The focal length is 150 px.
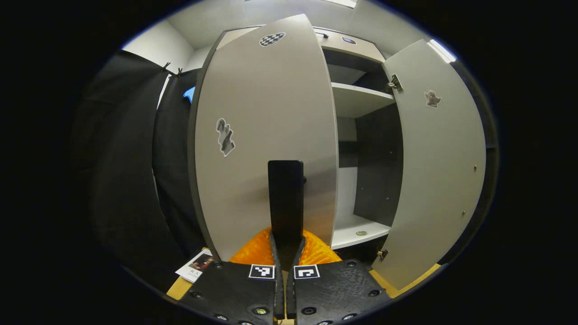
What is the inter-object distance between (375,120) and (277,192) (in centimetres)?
45.8

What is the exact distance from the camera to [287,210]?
120mm

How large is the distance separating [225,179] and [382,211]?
0.453m

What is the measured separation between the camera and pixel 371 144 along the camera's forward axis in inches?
17.41

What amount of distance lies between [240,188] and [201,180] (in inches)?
3.56

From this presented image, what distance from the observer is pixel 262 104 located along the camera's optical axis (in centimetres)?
18.9

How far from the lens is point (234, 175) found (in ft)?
0.700

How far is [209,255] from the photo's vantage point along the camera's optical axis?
1.619 ft

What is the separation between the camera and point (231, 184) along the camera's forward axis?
21.7cm

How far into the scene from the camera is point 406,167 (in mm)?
271

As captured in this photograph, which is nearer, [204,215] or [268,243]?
[268,243]

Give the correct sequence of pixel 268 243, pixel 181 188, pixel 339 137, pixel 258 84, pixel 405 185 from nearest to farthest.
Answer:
pixel 268 243
pixel 258 84
pixel 405 185
pixel 339 137
pixel 181 188

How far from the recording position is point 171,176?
23.90 inches

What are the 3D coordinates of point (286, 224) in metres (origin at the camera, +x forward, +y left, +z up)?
(0.121, 0.001, -0.062)

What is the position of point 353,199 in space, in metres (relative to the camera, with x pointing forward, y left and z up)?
(0.560, -0.283, -0.173)

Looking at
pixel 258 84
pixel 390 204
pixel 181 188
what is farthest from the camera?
pixel 181 188

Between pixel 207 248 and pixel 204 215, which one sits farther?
pixel 207 248

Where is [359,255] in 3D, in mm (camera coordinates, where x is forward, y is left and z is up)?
(415, -288, -413)

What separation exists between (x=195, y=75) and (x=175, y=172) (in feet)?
2.365

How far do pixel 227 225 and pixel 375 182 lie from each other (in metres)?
0.458

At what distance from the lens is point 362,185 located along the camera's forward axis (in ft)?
1.670

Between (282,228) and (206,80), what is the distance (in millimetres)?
329

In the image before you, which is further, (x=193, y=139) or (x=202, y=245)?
(x=202, y=245)
